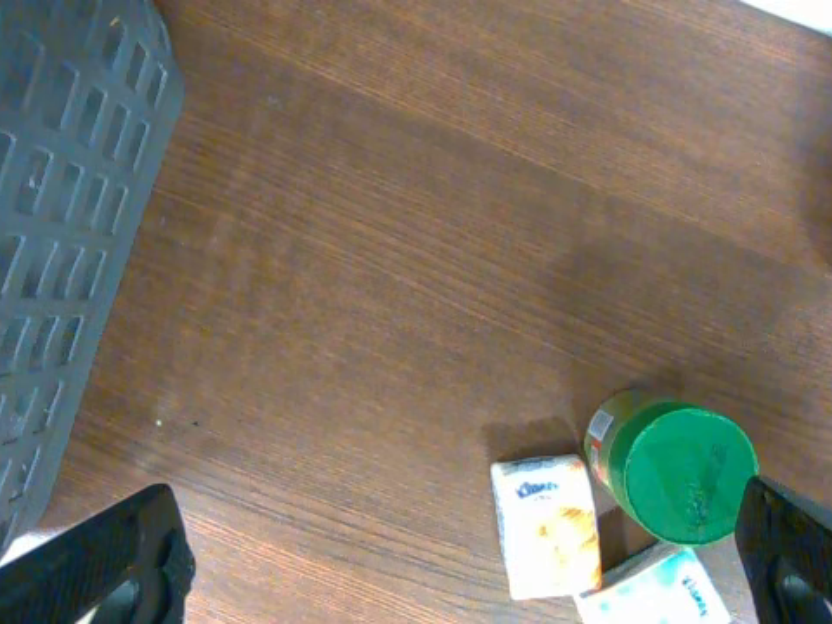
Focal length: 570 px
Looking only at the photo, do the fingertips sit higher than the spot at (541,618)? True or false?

true

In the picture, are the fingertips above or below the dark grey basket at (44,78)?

below

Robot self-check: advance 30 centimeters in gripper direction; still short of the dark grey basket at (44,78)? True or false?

false

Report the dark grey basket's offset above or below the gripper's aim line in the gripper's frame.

up: 5.9 centimeters

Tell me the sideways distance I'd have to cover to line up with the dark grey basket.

left: 16.3 centimeters

